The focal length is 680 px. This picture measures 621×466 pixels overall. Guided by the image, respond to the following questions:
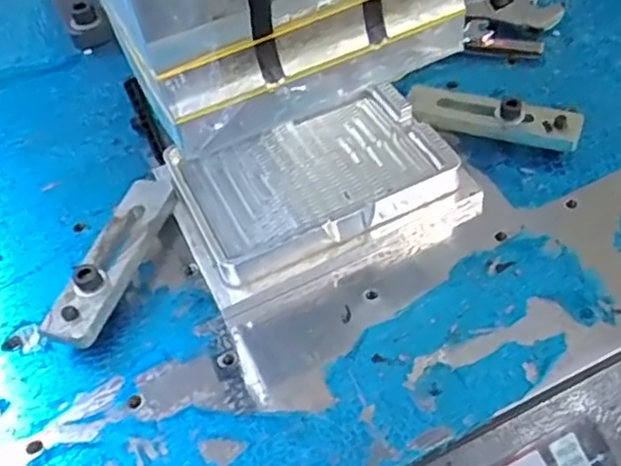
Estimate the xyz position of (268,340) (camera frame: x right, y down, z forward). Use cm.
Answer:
(-2.6, 6.8, 42.4)

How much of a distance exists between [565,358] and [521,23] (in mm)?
331

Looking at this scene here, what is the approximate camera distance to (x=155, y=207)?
0.483 meters

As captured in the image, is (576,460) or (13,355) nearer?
(576,460)

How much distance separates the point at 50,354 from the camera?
43.7 cm

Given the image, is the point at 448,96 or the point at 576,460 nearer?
the point at 576,460

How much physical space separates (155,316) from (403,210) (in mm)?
179

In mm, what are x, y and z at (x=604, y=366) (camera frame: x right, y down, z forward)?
(176, 80, 390)

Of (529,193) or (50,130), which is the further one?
(50,130)

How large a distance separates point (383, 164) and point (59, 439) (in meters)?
0.267

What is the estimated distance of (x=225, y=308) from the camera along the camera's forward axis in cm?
44.2

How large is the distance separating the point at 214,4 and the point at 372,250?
205 millimetres

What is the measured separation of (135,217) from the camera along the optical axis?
0.480 metres

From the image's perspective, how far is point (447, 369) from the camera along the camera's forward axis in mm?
394

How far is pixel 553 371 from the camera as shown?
1.264 ft

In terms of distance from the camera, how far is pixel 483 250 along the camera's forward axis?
0.449m

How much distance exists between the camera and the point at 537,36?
0.583 m

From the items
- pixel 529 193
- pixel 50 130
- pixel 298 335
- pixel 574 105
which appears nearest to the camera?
pixel 298 335

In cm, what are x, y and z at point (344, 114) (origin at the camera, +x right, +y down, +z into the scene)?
(2.6, -8.8, 50.6)

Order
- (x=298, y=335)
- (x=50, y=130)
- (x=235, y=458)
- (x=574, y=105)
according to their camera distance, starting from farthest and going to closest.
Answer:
(x=50, y=130) → (x=574, y=105) → (x=298, y=335) → (x=235, y=458)

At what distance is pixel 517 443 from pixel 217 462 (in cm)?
17.4

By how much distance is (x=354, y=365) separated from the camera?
15.96 inches

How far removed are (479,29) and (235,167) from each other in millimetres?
263
